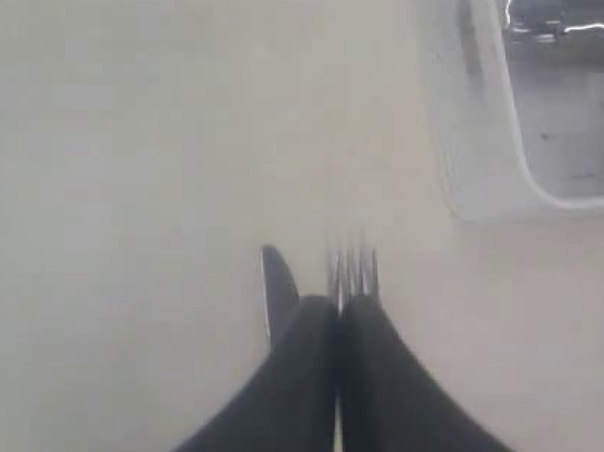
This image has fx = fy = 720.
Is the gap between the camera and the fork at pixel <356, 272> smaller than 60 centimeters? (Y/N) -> Y
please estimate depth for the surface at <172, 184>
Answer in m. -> 0.33 meters
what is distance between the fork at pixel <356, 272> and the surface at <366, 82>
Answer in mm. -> 97 millimeters
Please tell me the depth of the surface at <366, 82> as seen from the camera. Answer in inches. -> 14 inches
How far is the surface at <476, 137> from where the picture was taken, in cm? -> 36 centimeters
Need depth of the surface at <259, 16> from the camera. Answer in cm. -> 35 centimeters
